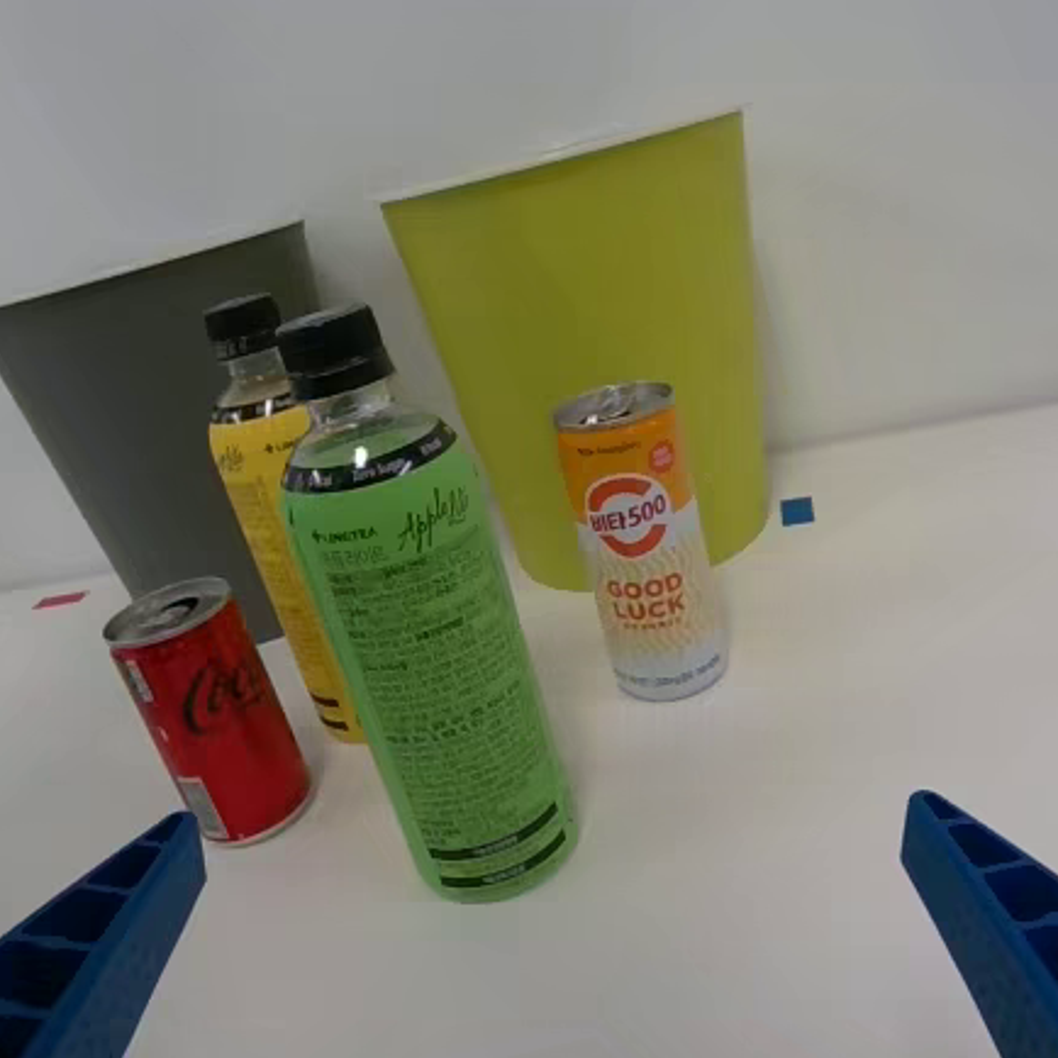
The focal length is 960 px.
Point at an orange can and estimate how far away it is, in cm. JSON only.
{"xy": [625, 466], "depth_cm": 38.0}
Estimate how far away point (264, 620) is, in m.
0.57
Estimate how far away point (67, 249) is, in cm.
65.0
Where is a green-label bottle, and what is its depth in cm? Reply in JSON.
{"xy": [398, 542], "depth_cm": 28.1}
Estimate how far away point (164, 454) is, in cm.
52.4
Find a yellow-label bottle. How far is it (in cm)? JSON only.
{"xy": [252, 435], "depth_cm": 39.4}
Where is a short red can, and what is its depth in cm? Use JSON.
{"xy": [193, 674], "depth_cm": 37.3}
